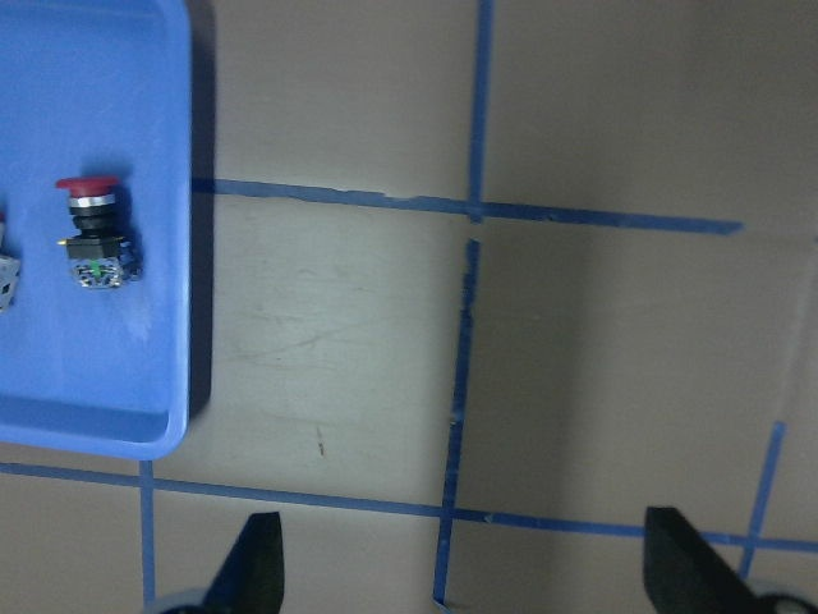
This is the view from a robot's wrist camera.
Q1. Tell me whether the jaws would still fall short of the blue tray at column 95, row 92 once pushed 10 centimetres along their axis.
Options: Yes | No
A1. Yes

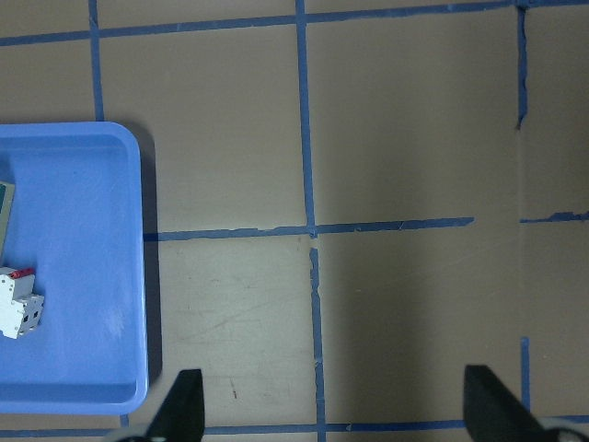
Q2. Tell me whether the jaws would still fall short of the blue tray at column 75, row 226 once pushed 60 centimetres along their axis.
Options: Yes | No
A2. No

